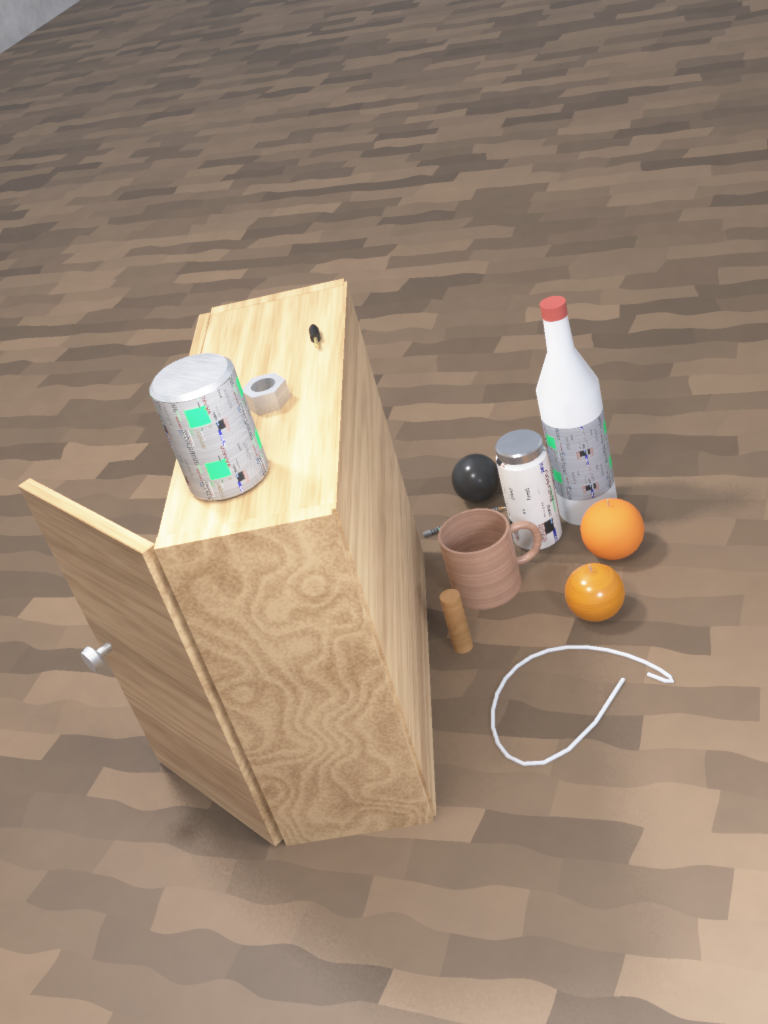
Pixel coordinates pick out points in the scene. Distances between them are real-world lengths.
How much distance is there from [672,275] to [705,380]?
0.34 metres

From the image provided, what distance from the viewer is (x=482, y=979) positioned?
1090mm

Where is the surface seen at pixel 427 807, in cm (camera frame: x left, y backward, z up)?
(-4.4, -122.9, -29.6)

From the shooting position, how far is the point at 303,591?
1.06 meters

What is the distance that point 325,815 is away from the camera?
1.24 metres

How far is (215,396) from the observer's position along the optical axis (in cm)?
100.9

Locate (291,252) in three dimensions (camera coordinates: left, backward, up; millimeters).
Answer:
(186, -2474, 523)

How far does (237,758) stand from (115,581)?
8.32 inches

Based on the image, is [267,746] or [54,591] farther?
[54,591]

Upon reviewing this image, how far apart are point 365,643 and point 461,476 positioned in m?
0.56

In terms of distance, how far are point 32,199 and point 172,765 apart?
217.3 cm

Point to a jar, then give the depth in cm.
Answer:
[528, 486], 147.9 cm

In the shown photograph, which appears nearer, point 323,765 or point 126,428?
point 323,765

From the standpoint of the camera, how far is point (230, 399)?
1.02 meters

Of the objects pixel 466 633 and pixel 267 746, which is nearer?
pixel 267 746

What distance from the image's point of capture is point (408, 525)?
148.7 centimetres

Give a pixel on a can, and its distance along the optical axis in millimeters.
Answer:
[209, 426], 1019 millimeters

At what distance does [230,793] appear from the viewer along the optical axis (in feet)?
4.16

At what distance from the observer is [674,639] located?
1366 millimetres
